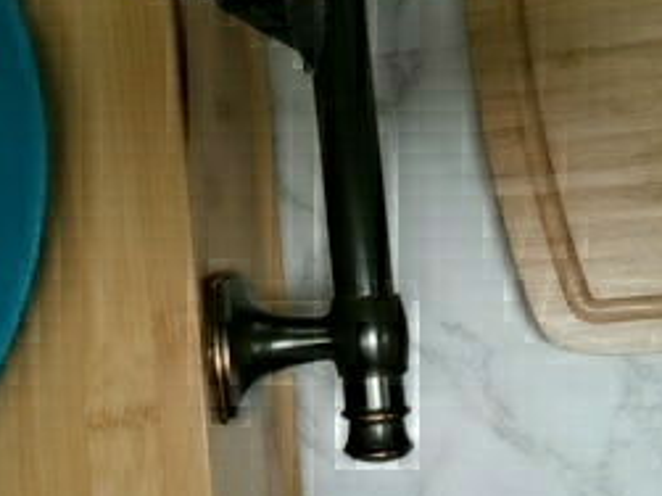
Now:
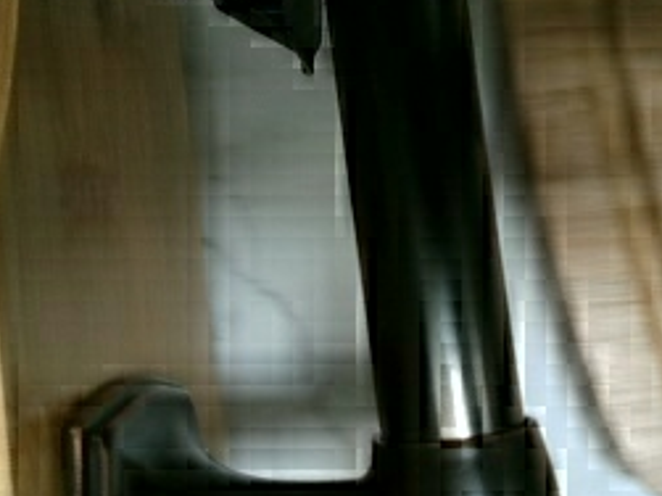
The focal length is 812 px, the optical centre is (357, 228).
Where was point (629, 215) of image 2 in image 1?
[543, 197]
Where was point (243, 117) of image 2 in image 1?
hidden
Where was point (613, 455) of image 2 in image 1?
[538, 332]
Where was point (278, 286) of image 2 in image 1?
hidden
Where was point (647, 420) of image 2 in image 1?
[551, 308]
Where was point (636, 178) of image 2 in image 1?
[548, 176]
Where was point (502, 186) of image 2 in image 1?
[477, 180]
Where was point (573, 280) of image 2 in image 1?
[512, 233]
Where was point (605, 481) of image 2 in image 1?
[534, 347]
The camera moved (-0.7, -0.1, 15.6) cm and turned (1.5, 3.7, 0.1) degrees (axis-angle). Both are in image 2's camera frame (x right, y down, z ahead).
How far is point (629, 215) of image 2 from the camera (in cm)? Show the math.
Same point in image 1: (543, 197)
Lens distortion: small
Without the rotation = (543, 197) rotated by (-1.5, -3.7, -0.1) degrees = (488, 218)
Disparity in x = 488 - 629 = -141 px
Pixels from centre = 488 - 357 = 131 px
Depth = (focal length · move right - pixels from centre · move ahead) / disparity = (812 · (-0.7) - 131 · 15.6) / (-141) = (-568.4 - 2043.6) / (-141) = -2612 / (-141) = 18.5 cm
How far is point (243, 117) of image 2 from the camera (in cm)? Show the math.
Same point in image 1: hidden, so can't triangulate
Depth by eye ≈ 21.0 cm
